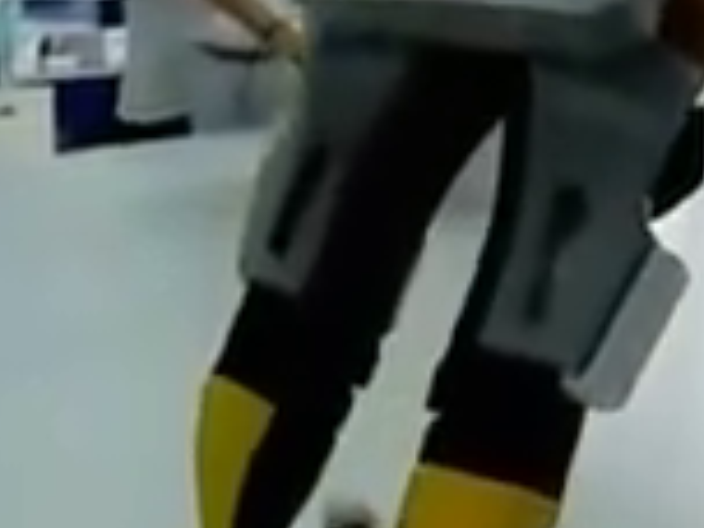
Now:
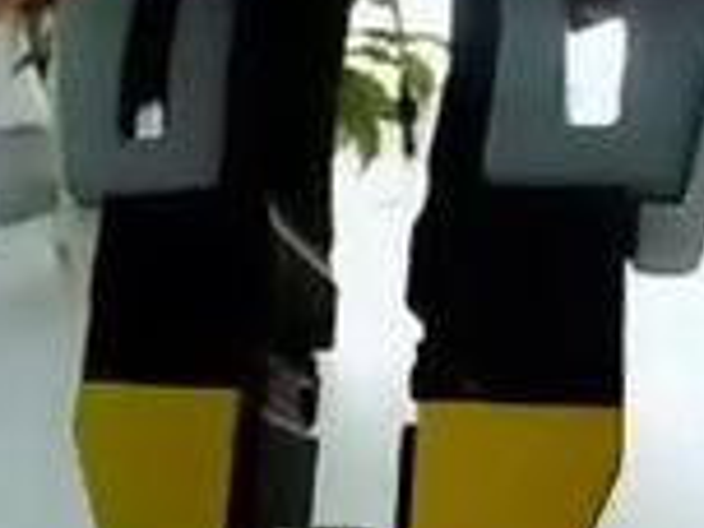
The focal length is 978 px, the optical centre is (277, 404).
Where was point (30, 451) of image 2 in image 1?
hidden
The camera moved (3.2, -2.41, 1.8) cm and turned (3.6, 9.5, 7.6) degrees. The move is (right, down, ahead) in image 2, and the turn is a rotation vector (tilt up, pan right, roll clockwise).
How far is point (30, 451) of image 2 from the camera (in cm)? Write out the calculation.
Same point in image 1: hidden, so can't triangulate
Estimated depth ≈ 53.9 cm
